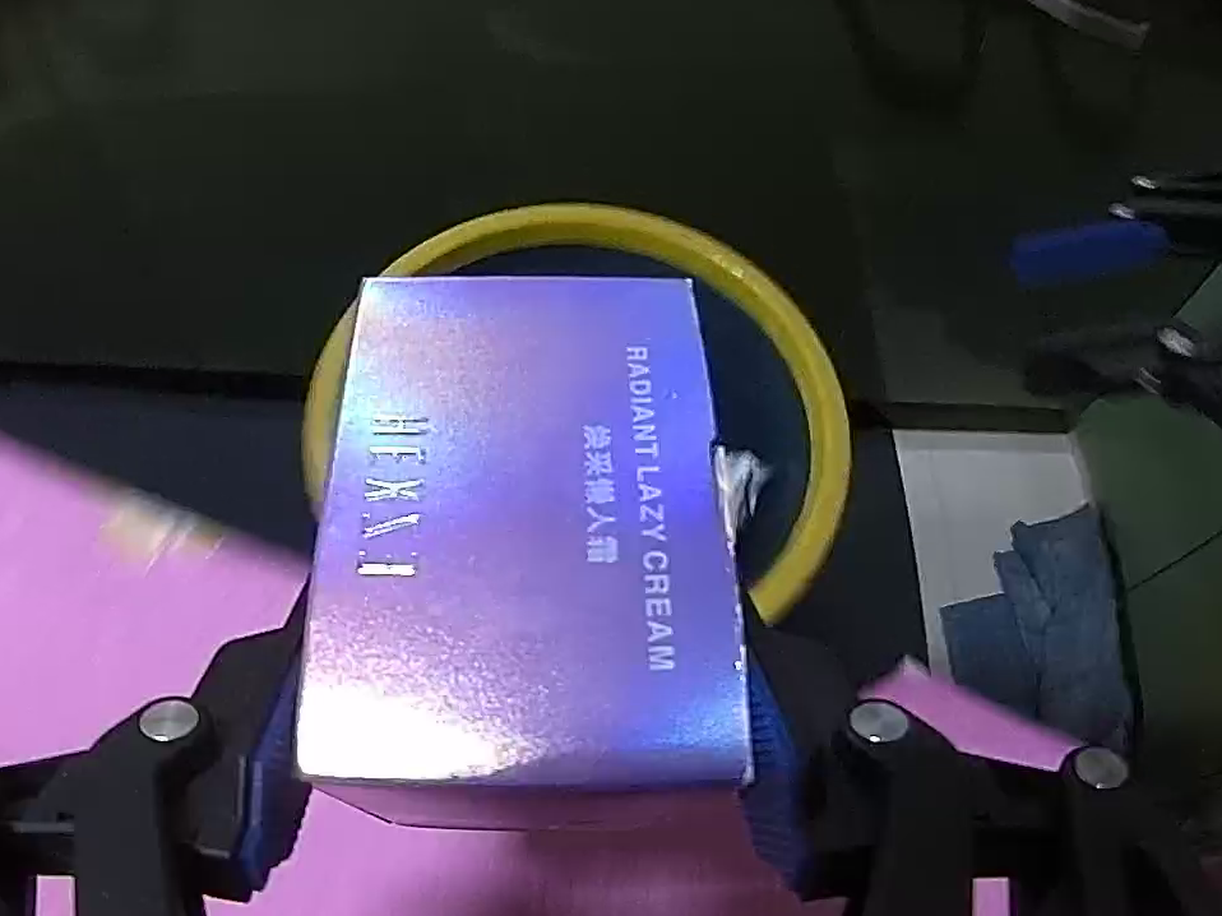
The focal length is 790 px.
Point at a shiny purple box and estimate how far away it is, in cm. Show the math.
Position in the image: (524, 592)
Edges: (315, 552), (731, 552)
Size in the image = 731 - 315 = 416 px
True size ≈ 5.0 cm
Distance from the camera = focal length × true size / size in the image = 790 × 5.0 / 416 = 9.5 cm
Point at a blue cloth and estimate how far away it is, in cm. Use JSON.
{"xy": [1041, 650], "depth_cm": 87.4}
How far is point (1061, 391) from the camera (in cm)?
18.6
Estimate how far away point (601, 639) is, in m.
0.09
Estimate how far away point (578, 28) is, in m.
0.56
